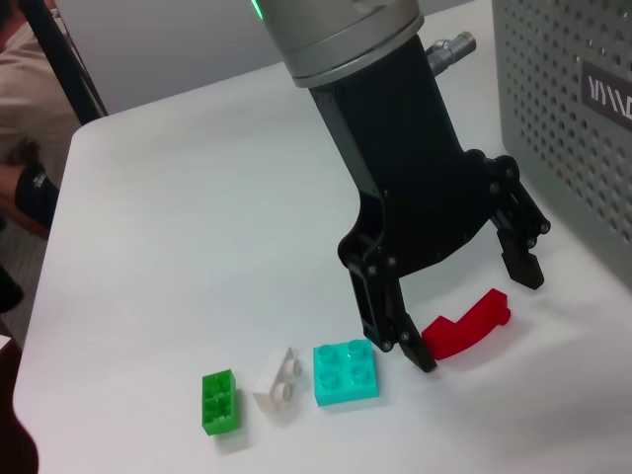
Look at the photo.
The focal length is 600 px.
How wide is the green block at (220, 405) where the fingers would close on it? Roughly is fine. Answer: approx. 0.02 meters
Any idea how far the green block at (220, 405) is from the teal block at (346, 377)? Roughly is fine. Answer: approx. 0.07 meters
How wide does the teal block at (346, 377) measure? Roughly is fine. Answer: approx. 0.03 meters
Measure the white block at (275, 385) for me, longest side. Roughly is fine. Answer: approx. 0.03 meters
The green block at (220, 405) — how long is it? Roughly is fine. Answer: approx. 0.03 meters
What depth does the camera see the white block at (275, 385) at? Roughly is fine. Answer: approx. 0.30 meters
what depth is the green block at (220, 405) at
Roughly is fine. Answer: approx. 0.31 meters
